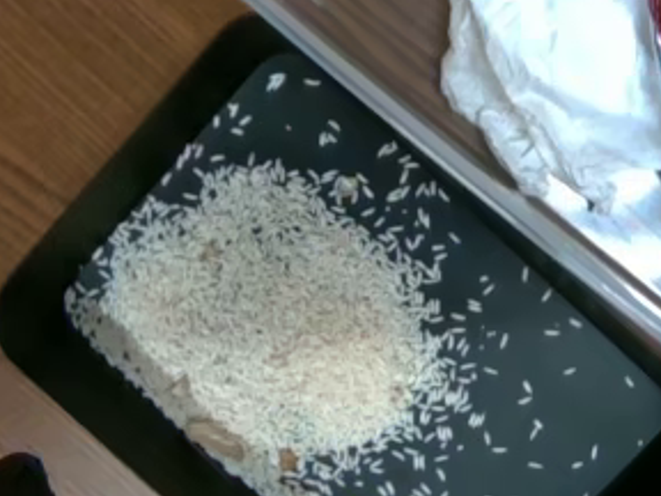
**Question:** Tell me how far into the scene the surface at (540,189) sits, measured from the camera.
**Answer:** Looks like 0.314 m.

**Question:** what depth is the surface at (636,407) at
**Answer:** Roughly 0.327 m from the viewpoint.

**Question:** Is the surface at (104,221) at less than 0.49 m from the camera? (yes/no)
**Answer:** Yes

**Question:** Measure the straight-line distance from the surface at (104,104) to the surface at (540,189).
**Answer:** Close to 0.202 m.

**Question:** Could you estimate how far the surface at (480,375) is from the camera?
**Answer:** About 0.338 m.

**Question:** Say the depth of the surface at (74,382).
**Answer:** It's roughly 0.359 m from the lens.

